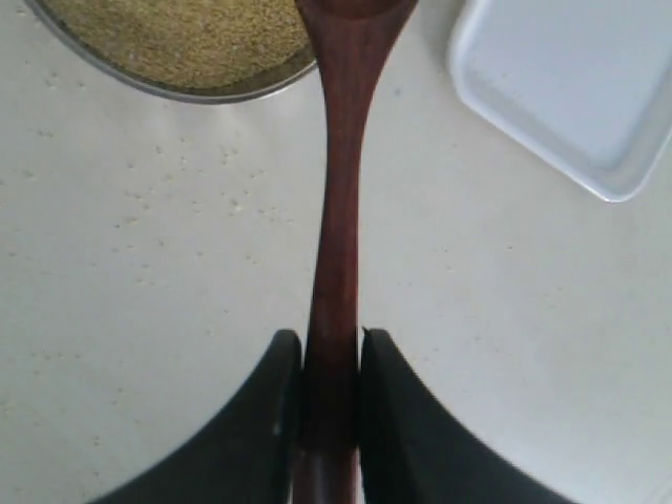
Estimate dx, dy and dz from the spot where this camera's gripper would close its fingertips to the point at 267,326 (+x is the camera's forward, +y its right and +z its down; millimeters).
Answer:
(177, -38, 23)

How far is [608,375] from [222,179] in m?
0.359

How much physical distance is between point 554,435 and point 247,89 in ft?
1.237

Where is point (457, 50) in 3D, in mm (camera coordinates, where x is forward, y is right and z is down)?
(295, 70, -102)

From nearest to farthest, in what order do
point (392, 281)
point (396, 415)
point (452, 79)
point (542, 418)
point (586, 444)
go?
point (396, 415)
point (452, 79)
point (392, 281)
point (542, 418)
point (586, 444)

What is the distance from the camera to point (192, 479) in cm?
6.3

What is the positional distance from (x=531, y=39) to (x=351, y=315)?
0.279 metres

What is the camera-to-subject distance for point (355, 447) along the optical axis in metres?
0.101

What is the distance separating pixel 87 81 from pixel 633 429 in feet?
1.652

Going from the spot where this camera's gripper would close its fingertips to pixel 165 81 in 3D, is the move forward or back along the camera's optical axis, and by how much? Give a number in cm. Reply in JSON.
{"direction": "forward", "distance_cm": 8.3}

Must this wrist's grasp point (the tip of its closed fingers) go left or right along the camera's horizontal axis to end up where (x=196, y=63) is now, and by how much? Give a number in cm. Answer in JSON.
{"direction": "left", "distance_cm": 5.4}

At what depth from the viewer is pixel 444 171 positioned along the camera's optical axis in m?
0.321

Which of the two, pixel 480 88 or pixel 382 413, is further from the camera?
pixel 480 88

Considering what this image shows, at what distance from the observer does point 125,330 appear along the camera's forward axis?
26.6 cm

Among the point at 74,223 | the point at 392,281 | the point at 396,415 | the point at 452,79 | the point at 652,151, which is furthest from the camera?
the point at 652,151

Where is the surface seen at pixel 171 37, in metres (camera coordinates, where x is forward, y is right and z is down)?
(0.202, -0.063, -0.075)

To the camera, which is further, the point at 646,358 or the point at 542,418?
the point at 646,358

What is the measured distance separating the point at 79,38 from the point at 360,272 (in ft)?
0.626

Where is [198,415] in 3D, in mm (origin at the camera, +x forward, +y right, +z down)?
(293, -76, 104)

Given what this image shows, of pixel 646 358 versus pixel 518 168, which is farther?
pixel 646 358

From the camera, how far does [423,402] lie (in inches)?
3.40

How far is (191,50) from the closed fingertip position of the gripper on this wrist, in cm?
14.5

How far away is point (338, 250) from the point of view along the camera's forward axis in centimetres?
10.8

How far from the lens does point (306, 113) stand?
27.8 cm

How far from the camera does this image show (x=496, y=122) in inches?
12.36

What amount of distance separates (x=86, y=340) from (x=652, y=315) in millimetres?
425

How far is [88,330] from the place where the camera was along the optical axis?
25.9 cm
